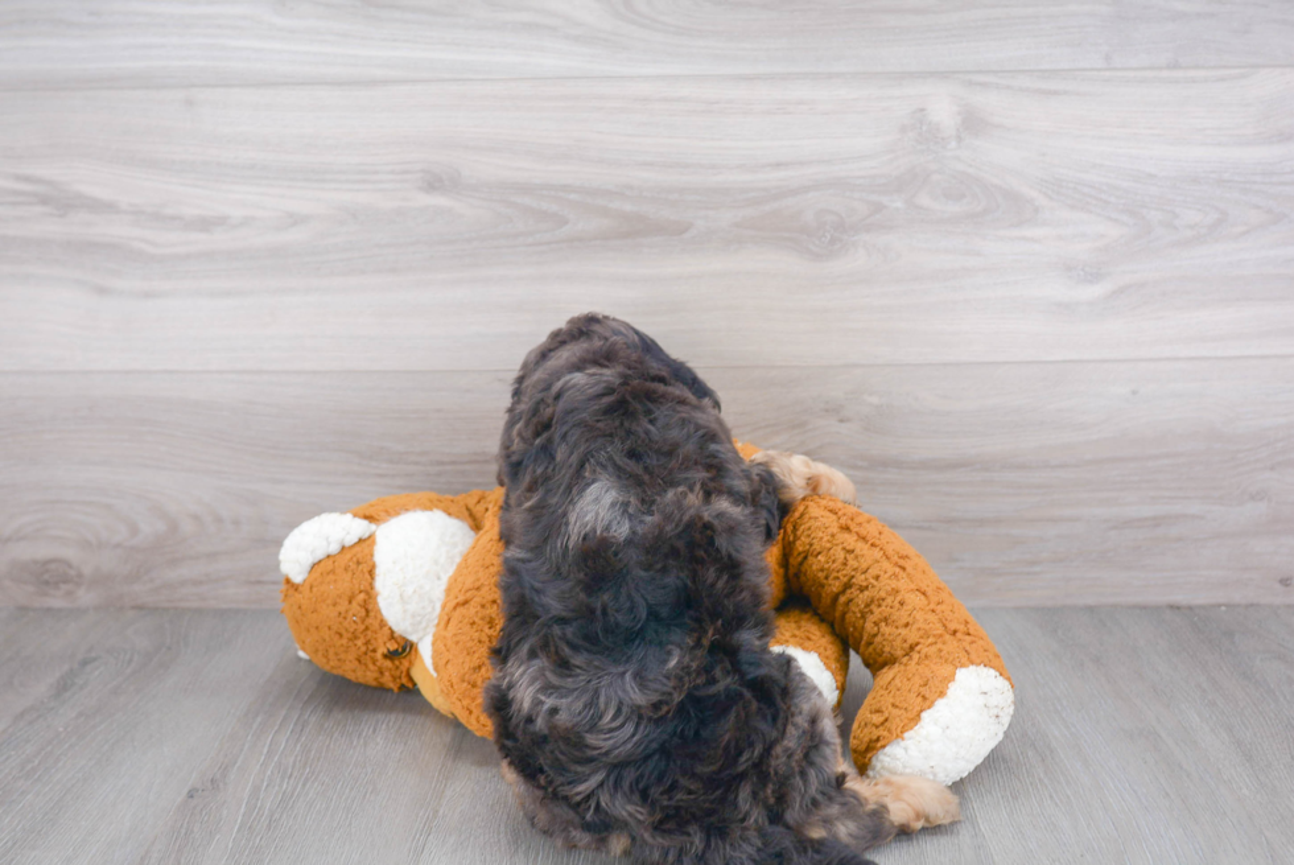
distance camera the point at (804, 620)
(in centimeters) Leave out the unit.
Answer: 84.3
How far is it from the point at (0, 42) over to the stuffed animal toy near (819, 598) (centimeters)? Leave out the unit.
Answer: 71.2
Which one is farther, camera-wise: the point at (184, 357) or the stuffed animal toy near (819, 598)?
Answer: point at (184, 357)
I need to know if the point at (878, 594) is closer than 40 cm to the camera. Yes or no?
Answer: No.
